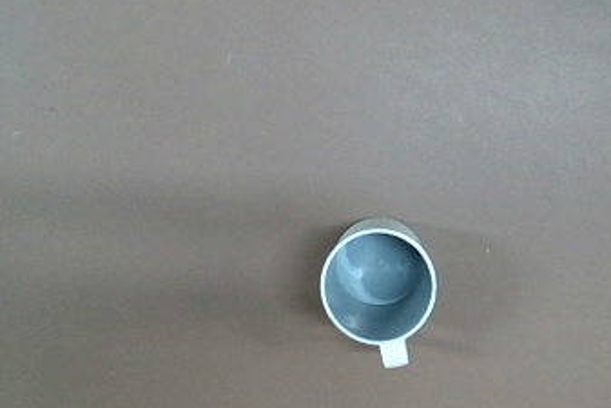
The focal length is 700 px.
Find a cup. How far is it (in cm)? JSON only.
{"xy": [378, 281], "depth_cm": 58.0}
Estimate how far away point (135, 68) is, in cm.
56.2
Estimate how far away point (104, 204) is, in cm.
57.6
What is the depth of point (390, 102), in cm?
56.6
